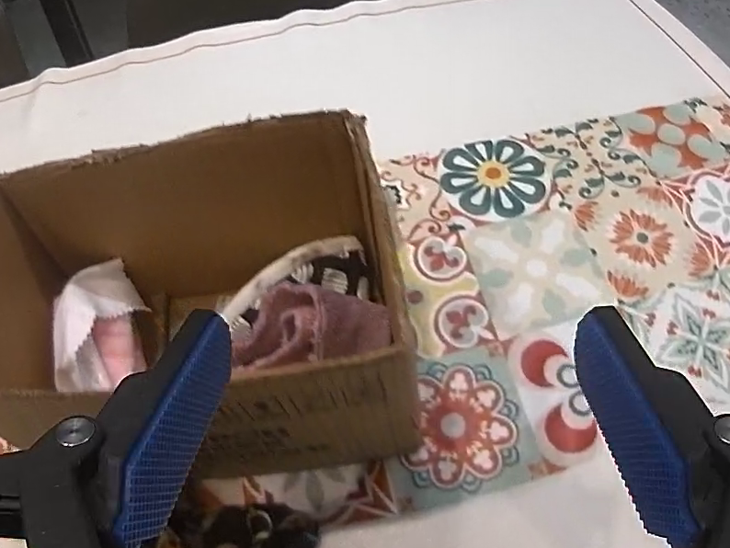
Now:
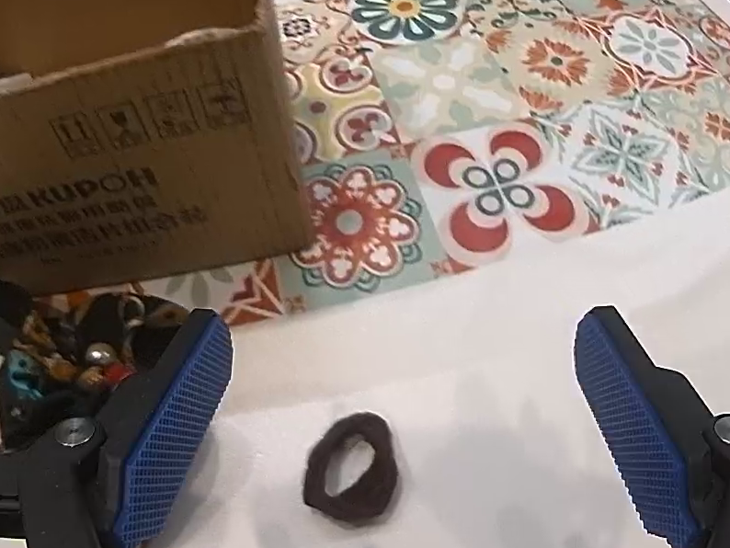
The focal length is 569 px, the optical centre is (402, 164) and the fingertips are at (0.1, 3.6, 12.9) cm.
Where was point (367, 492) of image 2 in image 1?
out of view
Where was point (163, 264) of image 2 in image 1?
[280, 469]
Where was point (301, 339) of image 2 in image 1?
[412, 536]
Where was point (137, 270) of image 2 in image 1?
[254, 472]
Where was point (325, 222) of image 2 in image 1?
[430, 425]
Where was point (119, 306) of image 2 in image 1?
[247, 518]
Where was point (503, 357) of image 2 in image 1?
[591, 547]
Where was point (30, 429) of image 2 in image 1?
out of view
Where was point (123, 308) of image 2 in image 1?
[251, 520]
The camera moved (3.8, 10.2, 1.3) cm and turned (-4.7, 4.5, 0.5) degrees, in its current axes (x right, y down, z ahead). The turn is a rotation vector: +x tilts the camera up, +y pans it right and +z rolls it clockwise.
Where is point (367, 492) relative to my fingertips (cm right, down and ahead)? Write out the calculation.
In image 1: out of view, so can't triangulate
Depth ~ 22.1 cm
Right of the camera ~ -1.5 cm
Down from the camera ~ 14.5 cm
Offset = (right, down, depth) - fingertips = (-1.5, 14.5, 22.1) - (0.1, 3.6, 12.9) = (-1.6, 10.9, 9.2) cm
Between the fingers? no
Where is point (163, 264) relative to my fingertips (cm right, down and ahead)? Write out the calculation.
In image 1: (280, 469)
Lens distortion: too large to triangulate
Depth ~ 29.0 cm
Right of the camera ~ -13.2 cm
Down from the camera ~ 5.5 cm
Offset = (right, down, depth) - fingertips = (-13.2, 5.5, 29.0) - (0.1, 3.6, 12.9) = (-13.3, 1.9, 16.1) cm
Between the fingers? no
